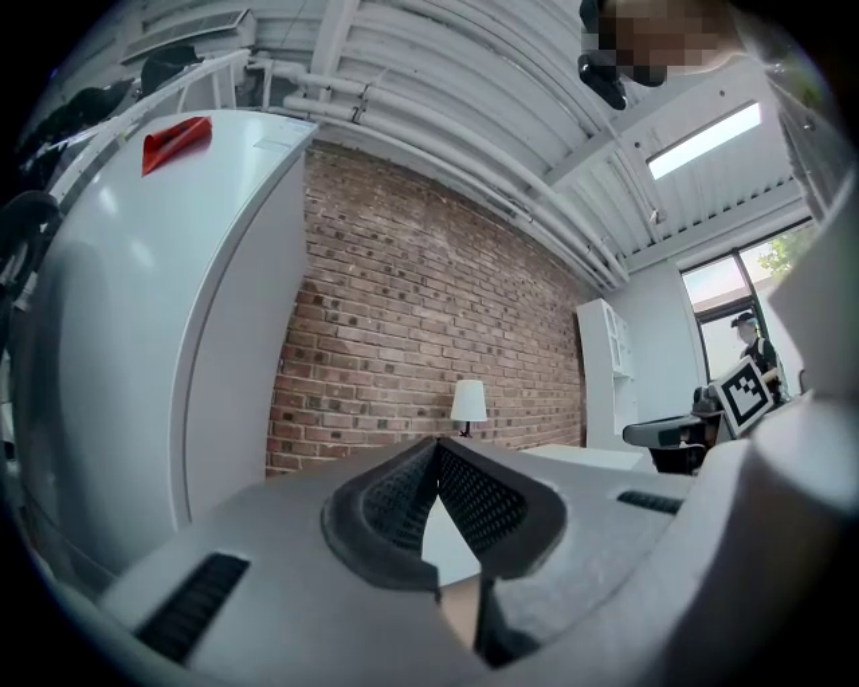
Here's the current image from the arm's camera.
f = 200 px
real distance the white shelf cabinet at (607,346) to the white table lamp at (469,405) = 1424 millimeters
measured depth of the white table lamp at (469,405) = 795 millimeters
